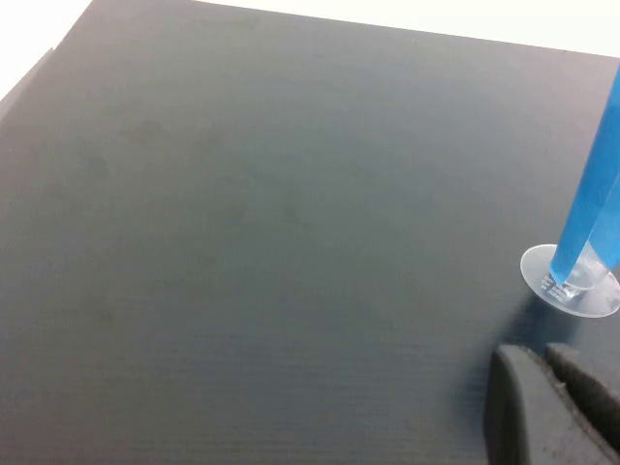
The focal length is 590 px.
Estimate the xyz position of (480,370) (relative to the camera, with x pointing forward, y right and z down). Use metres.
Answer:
(0.253, 0.072, 0.057)

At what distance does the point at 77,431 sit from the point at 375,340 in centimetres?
12.3

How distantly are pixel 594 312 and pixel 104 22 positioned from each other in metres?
0.415

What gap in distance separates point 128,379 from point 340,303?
98mm

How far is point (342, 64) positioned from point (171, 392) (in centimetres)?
34.4

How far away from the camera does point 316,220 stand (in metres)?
0.318

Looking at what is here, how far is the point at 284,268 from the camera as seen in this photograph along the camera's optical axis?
0.284m

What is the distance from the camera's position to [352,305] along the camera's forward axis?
27.1cm

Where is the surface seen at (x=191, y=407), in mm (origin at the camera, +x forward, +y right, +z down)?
(219, -45, 62)

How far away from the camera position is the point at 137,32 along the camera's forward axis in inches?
18.68

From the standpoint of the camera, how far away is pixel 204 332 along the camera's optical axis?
24.6cm

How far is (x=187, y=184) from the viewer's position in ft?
1.065

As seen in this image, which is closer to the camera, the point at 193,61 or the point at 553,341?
the point at 553,341

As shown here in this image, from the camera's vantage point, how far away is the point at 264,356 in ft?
0.793

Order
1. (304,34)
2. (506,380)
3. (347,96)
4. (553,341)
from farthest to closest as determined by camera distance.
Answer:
(304,34) > (347,96) > (553,341) > (506,380)

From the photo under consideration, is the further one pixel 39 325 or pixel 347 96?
pixel 347 96

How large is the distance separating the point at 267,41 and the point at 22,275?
0.320 meters

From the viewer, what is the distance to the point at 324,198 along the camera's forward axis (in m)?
0.335

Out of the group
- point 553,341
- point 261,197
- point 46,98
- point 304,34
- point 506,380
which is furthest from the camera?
point 304,34

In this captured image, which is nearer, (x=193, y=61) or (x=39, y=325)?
(x=39, y=325)

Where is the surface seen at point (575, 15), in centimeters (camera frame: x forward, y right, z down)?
(59.5, 26.4, -22.3)

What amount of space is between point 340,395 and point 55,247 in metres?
0.147

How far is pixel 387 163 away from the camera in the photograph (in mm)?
376
